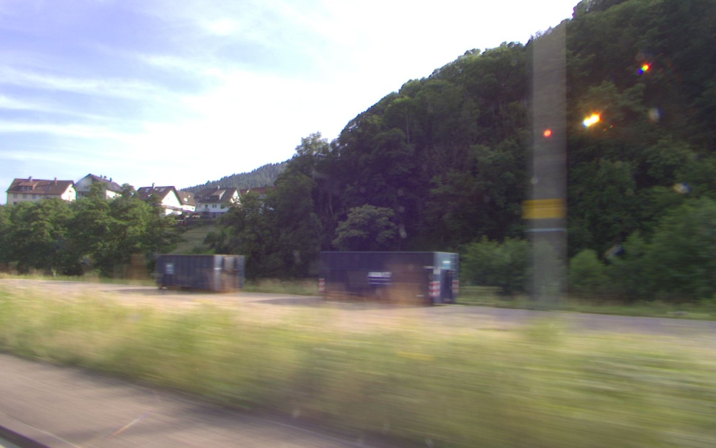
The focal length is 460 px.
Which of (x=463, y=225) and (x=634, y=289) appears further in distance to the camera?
(x=463, y=225)

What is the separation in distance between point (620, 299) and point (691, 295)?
4899 mm

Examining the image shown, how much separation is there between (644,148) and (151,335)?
7907 cm

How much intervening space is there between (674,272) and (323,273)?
1979 cm

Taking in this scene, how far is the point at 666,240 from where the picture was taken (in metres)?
27.6

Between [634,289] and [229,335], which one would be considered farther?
[634,289]

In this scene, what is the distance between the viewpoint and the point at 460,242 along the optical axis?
3044 inches

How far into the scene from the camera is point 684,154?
63.7m

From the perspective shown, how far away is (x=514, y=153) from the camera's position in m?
73.5

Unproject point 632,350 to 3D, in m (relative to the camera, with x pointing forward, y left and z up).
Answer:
(10.82, -6.67, -2.94)

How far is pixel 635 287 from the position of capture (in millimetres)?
27874

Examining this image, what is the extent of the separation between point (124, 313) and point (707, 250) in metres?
29.0

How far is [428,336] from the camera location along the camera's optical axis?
12353 millimetres

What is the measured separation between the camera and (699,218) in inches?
1146

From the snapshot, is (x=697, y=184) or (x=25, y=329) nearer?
(x=25, y=329)

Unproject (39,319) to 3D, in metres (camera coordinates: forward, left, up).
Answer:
(7.35, 5.14, -1.49)

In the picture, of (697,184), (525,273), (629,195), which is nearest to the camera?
(525,273)

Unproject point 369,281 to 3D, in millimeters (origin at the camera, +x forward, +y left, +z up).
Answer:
(23605, -603, -2896)

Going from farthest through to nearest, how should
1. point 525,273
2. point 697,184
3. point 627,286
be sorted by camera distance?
point 697,184
point 525,273
point 627,286

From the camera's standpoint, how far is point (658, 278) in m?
26.2

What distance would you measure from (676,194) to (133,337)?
211ft

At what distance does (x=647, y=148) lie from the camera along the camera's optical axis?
7168 centimetres

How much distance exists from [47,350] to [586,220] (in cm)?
6524
